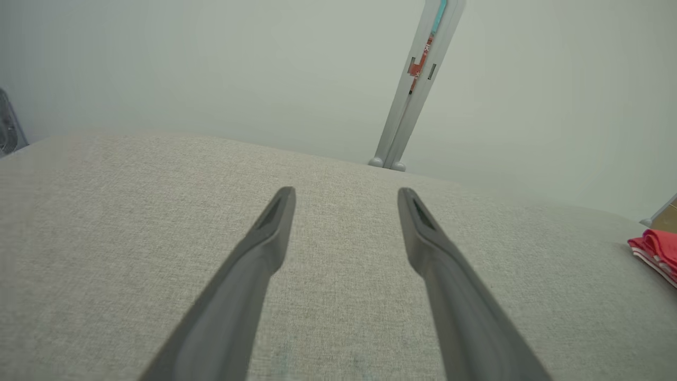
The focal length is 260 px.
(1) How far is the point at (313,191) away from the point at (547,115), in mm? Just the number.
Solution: 687
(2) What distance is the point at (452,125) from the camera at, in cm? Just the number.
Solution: 66.1
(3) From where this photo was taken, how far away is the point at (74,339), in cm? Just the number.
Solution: 13.8
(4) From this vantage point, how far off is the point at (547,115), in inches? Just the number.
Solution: 25.4
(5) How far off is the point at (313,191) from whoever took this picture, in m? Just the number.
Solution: 0.298
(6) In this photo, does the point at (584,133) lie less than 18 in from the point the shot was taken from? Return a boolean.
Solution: False
